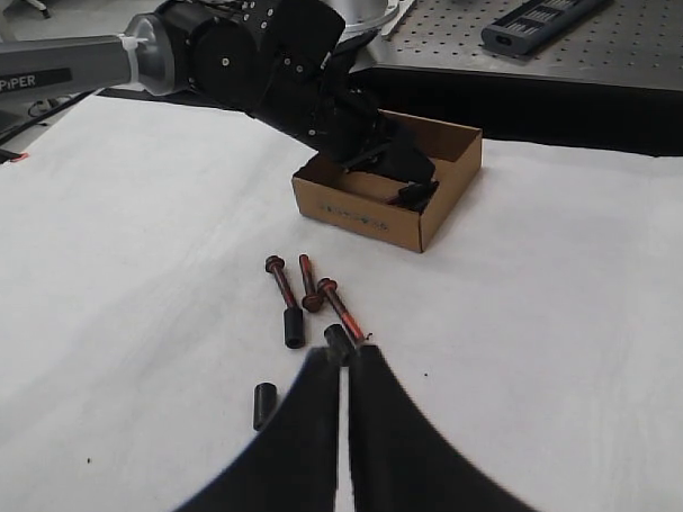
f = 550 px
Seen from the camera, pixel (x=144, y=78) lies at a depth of 39.4 cm.
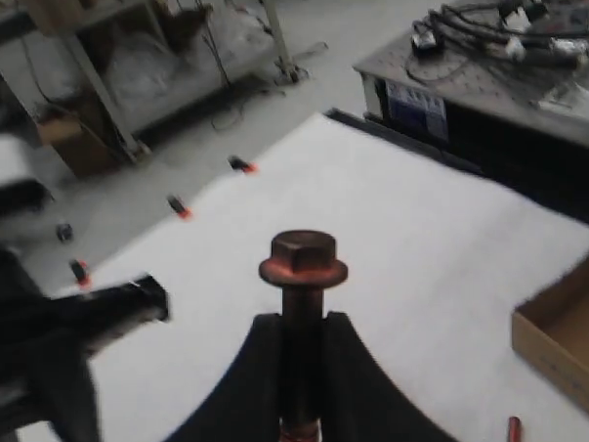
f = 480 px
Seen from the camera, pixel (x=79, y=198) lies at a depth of 230.5 cm.
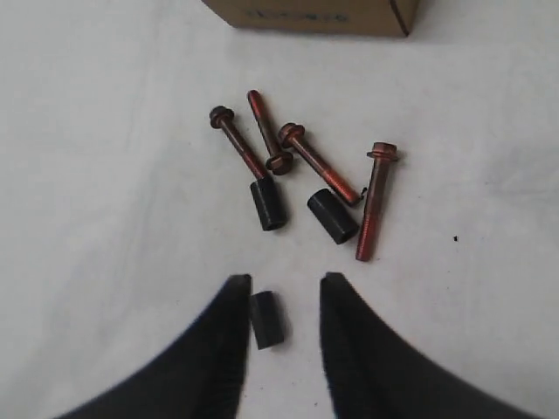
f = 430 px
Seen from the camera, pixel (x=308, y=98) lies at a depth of 28.8 cm.
